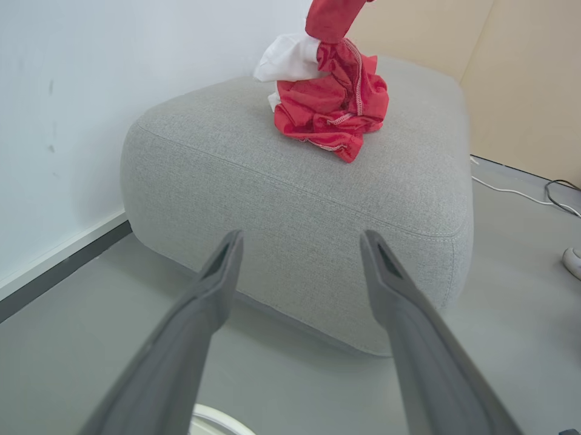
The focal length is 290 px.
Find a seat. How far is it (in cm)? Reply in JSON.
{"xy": [305, 198], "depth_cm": 38.3}
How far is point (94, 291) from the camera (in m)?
0.567
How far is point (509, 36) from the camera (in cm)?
112.2
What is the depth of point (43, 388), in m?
0.430
